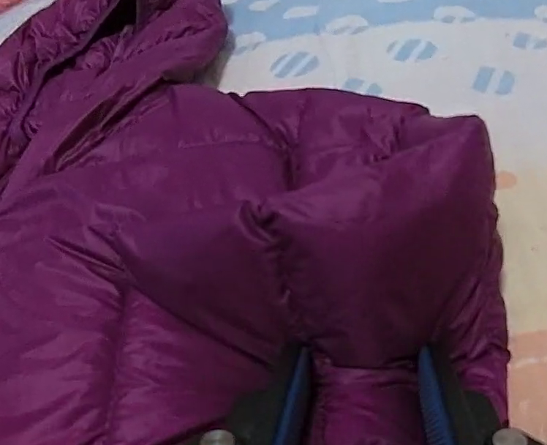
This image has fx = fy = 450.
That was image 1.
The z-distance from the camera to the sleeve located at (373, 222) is 102 millimeters.
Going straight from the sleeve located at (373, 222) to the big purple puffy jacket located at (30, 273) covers 121 millimeters.
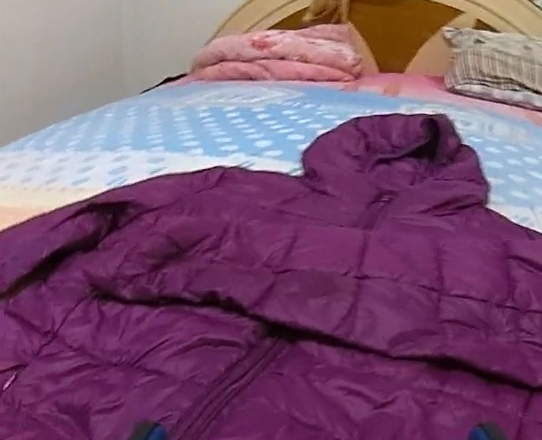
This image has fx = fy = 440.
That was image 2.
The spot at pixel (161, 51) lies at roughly 2051 millimeters from the camera.
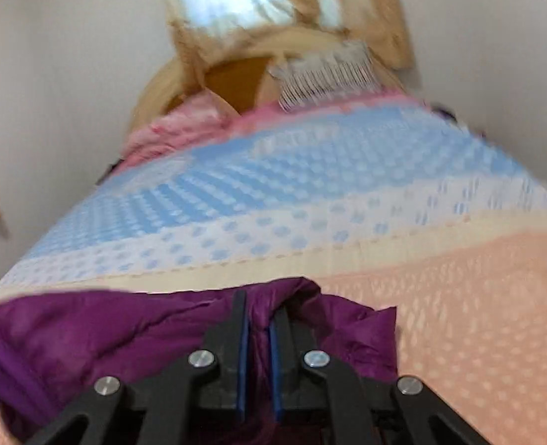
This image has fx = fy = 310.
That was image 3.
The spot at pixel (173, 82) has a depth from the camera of 1629 millimeters.
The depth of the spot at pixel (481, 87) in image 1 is 186 millimeters.
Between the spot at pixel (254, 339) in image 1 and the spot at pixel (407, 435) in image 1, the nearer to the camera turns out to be the spot at pixel (407, 435) in image 1.
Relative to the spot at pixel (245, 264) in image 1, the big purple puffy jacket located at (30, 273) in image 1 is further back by 34 millimeters.
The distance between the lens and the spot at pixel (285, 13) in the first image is 300 millimeters.
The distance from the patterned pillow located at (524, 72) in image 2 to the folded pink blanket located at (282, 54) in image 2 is 781 millimeters.
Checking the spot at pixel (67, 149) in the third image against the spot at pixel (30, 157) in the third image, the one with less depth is the spot at pixel (30, 157) in the third image.
